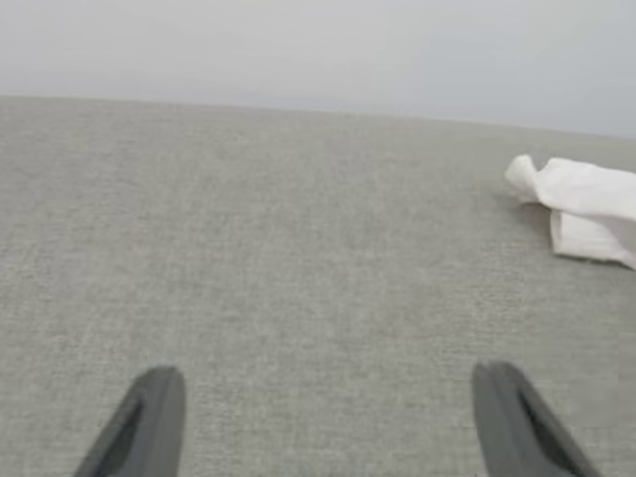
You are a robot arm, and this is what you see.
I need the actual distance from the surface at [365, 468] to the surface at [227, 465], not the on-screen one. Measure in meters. Just about 0.04 meters.
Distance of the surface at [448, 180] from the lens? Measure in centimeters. Depth: 31 centimeters.
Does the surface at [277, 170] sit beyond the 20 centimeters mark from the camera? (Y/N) Y
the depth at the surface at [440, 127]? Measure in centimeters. Close to 36 centimeters.
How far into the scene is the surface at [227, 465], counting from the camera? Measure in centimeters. Its depth is about 19 centimeters.
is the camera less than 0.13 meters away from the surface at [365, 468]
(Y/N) N
